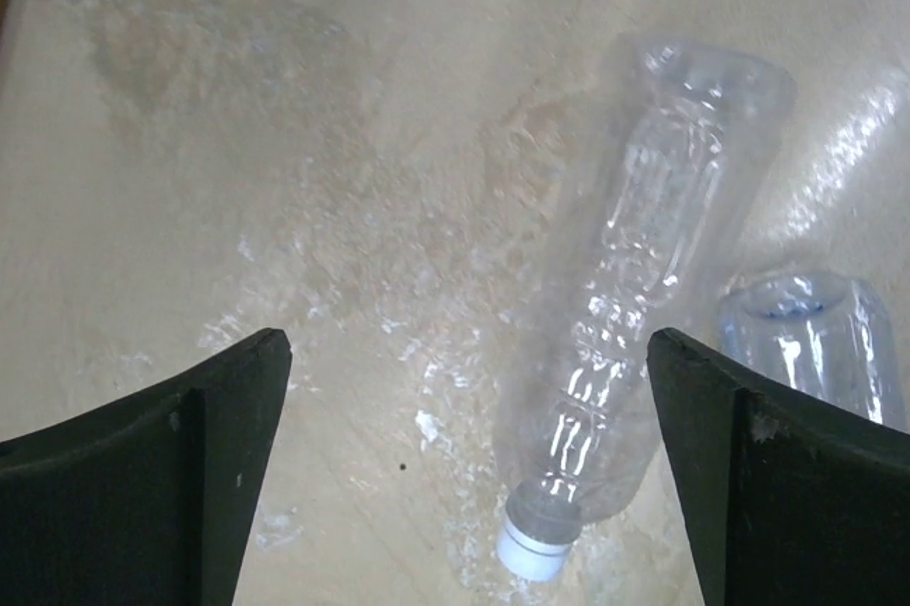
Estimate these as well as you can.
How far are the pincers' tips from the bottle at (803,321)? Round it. 13 cm
